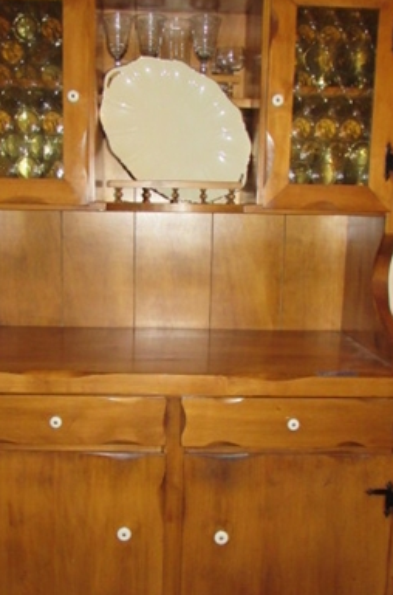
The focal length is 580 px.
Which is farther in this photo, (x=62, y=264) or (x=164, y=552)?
(x=62, y=264)

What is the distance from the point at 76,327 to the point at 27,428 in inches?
18.4

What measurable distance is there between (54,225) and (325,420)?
96cm

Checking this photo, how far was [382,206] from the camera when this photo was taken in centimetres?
145

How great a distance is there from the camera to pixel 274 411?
1.36 metres

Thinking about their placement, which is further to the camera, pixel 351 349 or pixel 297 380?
pixel 351 349

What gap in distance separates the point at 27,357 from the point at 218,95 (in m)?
0.84

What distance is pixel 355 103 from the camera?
1.47m

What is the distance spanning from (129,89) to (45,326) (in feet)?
2.41

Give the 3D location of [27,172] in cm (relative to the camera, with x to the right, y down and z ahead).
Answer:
(-43, -31, 144)

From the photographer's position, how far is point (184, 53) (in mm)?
1558

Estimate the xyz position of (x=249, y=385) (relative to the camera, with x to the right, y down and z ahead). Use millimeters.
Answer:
(122, 202, 1334)

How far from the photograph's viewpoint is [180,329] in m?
1.77

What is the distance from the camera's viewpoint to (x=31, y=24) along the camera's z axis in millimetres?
1399

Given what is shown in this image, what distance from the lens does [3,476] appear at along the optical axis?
1.35 meters

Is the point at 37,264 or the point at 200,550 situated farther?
the point at 37,264

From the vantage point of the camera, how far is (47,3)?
138 centimetres

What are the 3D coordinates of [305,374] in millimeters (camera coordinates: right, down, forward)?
(255, 180, 1361)

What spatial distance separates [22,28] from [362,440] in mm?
1294

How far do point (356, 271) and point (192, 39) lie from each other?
0.79m

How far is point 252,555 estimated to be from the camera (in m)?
1.40
